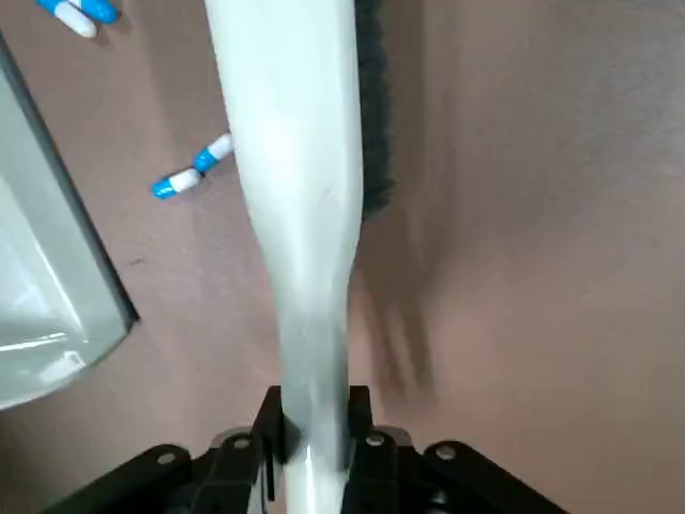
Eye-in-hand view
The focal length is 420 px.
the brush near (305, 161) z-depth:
4 inches
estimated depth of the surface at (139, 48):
6 inches
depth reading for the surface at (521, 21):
6 inches
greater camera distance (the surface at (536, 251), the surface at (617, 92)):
The surface at (536, 251)
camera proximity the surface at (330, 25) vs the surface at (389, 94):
The surface at (330, 25)
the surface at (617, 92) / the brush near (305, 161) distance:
5 inches
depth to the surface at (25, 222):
7 inches
